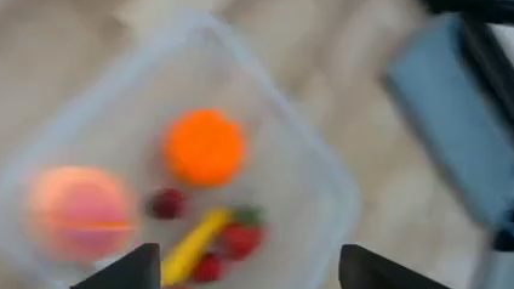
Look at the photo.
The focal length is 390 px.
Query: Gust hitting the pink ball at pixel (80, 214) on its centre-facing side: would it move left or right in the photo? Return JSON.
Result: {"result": "left"}
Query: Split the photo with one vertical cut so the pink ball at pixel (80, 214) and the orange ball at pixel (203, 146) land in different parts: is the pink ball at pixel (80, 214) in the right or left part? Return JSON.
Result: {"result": "left"}
